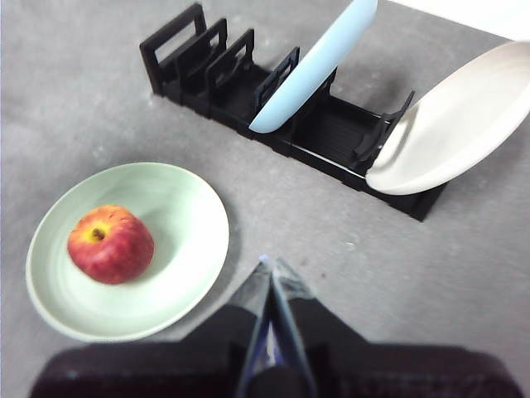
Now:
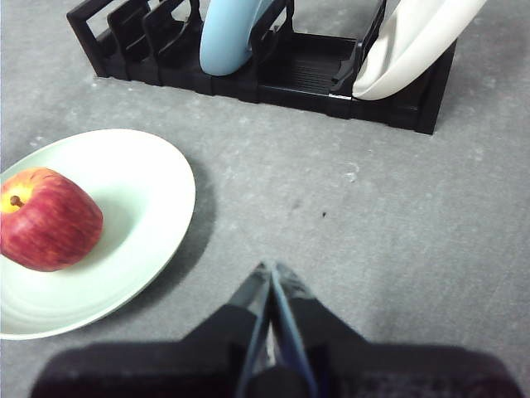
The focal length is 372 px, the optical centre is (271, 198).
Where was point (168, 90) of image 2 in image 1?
[214, 125]
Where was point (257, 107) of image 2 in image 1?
[286, 160]
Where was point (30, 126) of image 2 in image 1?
[92, 134]
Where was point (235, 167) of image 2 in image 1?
[260, 216]
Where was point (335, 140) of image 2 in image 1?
[345, 209]
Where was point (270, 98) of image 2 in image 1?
[298, 155]
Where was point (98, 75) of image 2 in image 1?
[154, 92]
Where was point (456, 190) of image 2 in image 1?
[428, 278]
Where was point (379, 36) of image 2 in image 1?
[401, 120]
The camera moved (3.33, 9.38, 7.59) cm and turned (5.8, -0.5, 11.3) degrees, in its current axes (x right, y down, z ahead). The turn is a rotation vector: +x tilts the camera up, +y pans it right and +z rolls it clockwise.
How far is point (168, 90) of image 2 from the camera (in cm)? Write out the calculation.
Match in image 1: (214, 125)
Lens distortion: small
Corrected for the turn = (214, 125) rotated by (-5.8, 0.5, -11.3) degrees = (209, 175)
Parallax in y = 175 - 90 = 85 px
Pixels from centre = 175 - 198 = -23 px
Depth = (focal length * move down - pixels from centre * move ahead) / parallax = (372 * 9.38 - (-23) * 7.59) / 85 = (3489.36 - (-174.57)) / 85 = 3663.93 / 85 = 43.1 cm
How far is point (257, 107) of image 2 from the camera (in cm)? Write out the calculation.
Match in image 1: (286, 160)
Lens distortion: small
Corrected for the turn = (286, 160) rotated by (-5.8, 0.5, -11.3) degrees = (285, 195)
Parallax in y = 195 - 107 = 88 px
Pixels from centre = 195 - 198 = -3 px
Depth = (focal length * move down - pixels from centre * move ahead) / parallax = (372 * 9.38 - (-3) * 7.59) / 88 = (3489.36 - (-22.77)) / 88 = 3512.13 / 88 = 39.9 cm
